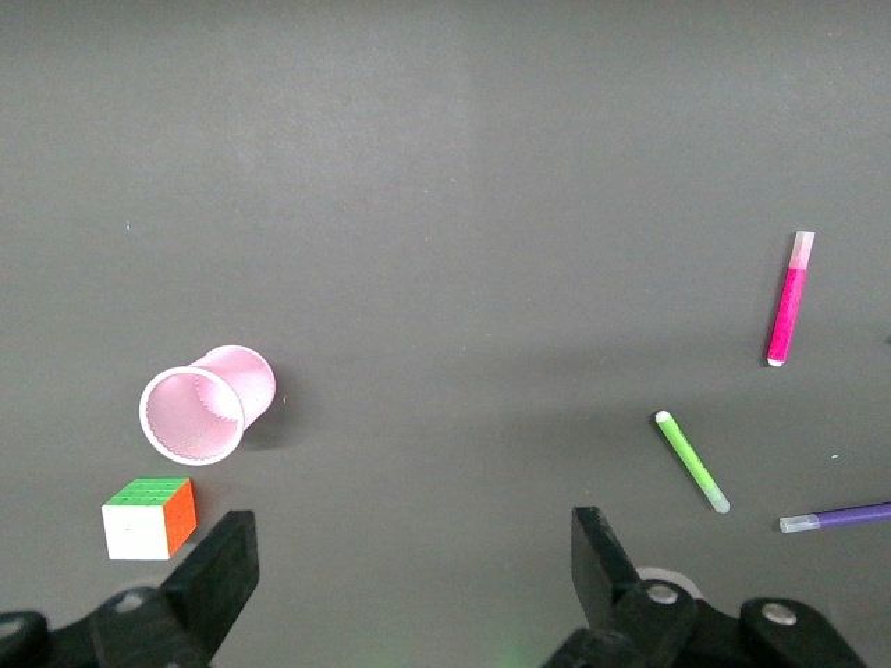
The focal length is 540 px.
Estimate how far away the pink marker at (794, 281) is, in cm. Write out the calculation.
Physical span: about 13.3 cm
Edges: (774, 367), (806, 231)
Span in pixels = sqrt((806 - 774)^2 + (367 - 231)^2) = 140 px
Distance from the camera = focal length * physical span / span in pixels = 540 * 13.3 / 140 = 51.3 cm
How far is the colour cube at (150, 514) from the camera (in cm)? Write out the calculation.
Physical span: about 8.3 cm
Edges: (150, 478), (150, 560)
Span in pixels = 560 - 478 = 82 px
Distance from the camera = focal length * physical span / span in pixels = 540 * 8.3 / 82 = 54.7 cm
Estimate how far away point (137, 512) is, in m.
0.524
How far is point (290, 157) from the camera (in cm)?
50.6
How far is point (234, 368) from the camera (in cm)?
49.6
